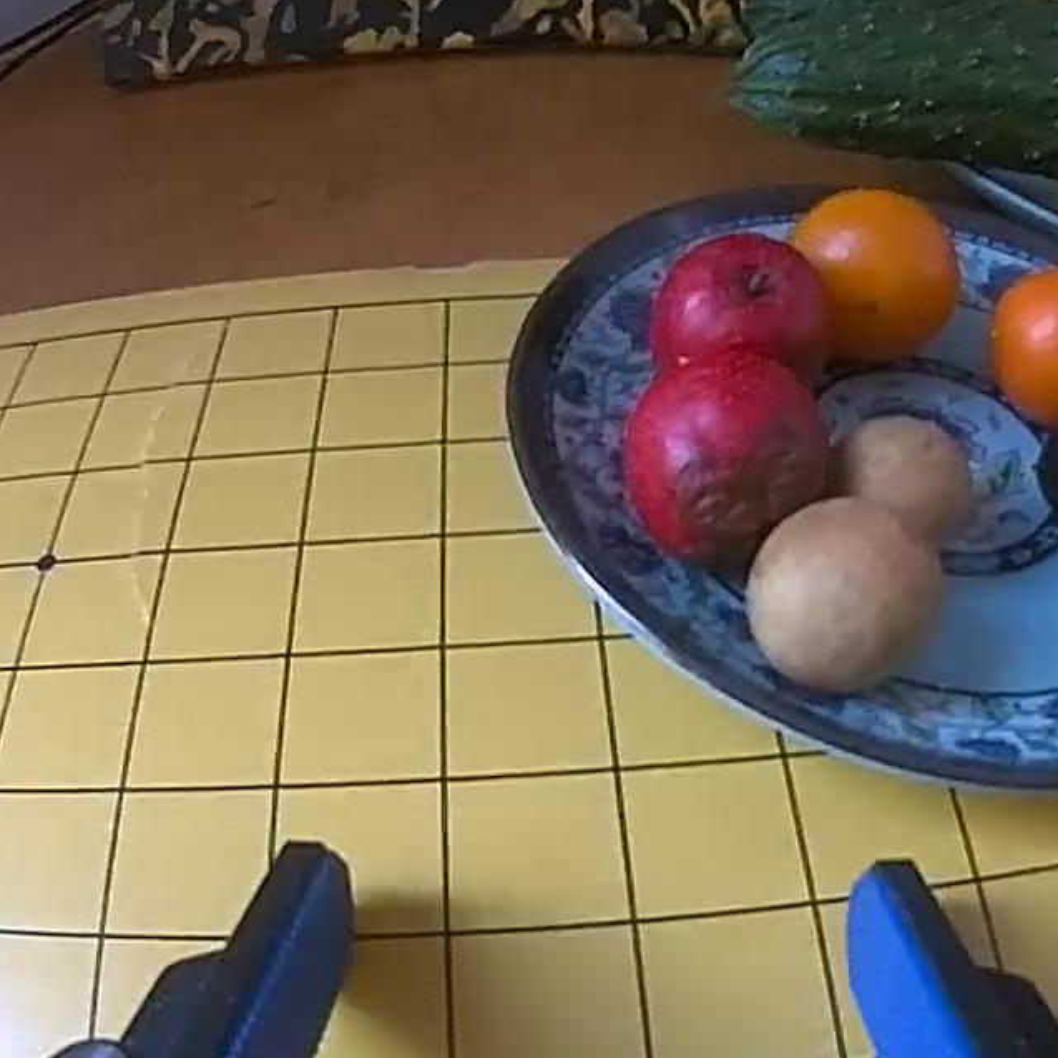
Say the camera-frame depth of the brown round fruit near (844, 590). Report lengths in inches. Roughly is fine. About 5 inches from the camera.
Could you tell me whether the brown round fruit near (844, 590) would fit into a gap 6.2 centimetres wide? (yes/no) yes
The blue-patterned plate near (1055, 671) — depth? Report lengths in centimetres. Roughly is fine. It's roughly 15 centimetres from the lens.
